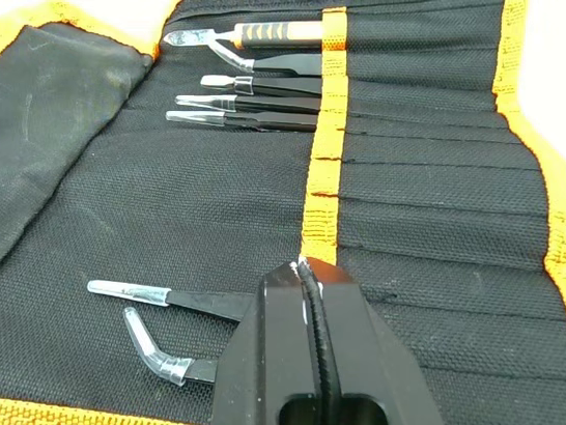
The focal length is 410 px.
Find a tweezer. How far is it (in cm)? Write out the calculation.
Pixel: (284, 121)
Opposite edges: (167, 118), (316, 122)
Size in the image = sqrt((316 - 167)^2 + (122 - 118)^2) = 149 px
Actual size ≈ 5.8 cm
Distance = focal length * actual size / size in the image = 410 * 5.8 / 149 = 16.0 cm
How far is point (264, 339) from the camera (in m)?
0.07
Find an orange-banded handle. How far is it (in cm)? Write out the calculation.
Pixel: (298, 33)
Opposite edges: (234, 35), (321, 33)
Size in the image = sqrt((321 - 234)^2 + (35 - 33)^2) = 87 px
Actual size ≈ 3.8 cm
Distance = focal length * actual size / size in the image = 410 * 3.8 / 87 = 17.9 cm
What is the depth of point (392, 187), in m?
0.12
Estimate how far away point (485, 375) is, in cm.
9.0
